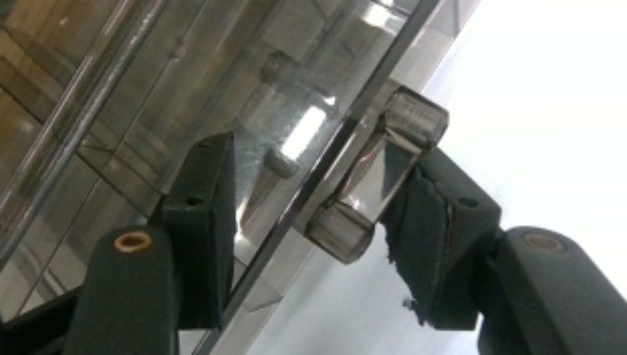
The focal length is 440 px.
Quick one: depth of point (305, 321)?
17.6 cm

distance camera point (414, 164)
8.1 cm

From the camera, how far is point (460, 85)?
16.6 cm

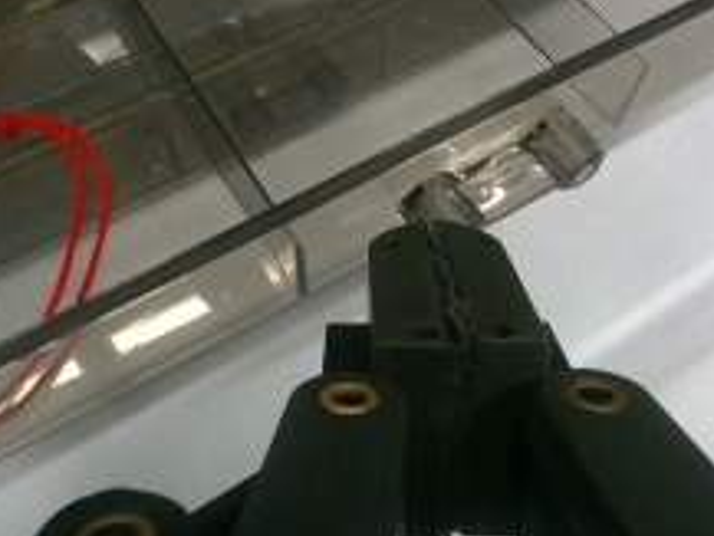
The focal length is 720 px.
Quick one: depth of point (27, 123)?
16.5 cm

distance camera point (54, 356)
9.3 cm

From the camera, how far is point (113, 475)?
17.5 cm

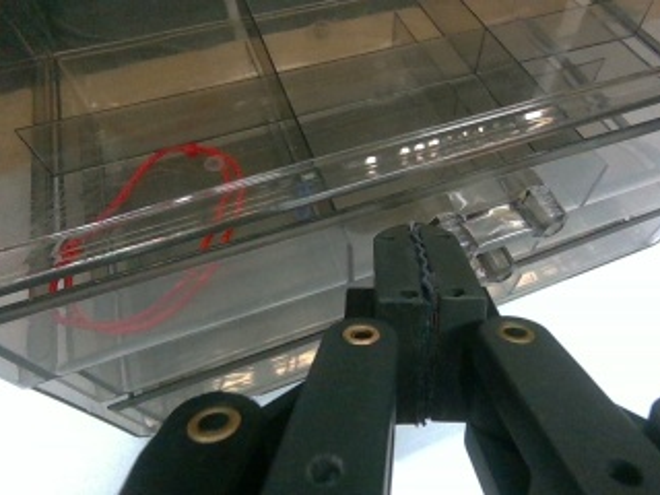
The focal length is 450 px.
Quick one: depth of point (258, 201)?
9.8 cm

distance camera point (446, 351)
7.8 cm

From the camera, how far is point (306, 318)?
14.6 cm

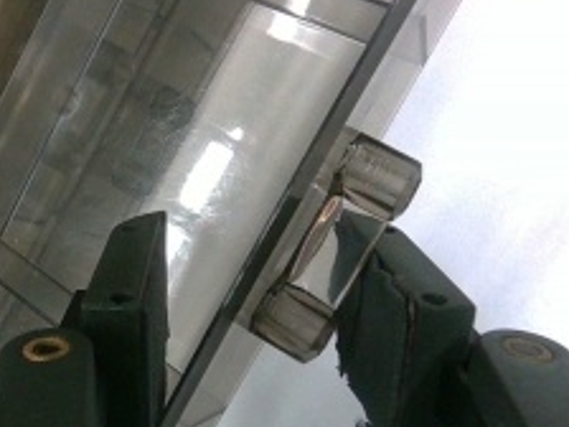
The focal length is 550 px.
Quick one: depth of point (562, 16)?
16.2 cm

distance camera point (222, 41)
18.5 cm

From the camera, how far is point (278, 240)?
8.0 cm

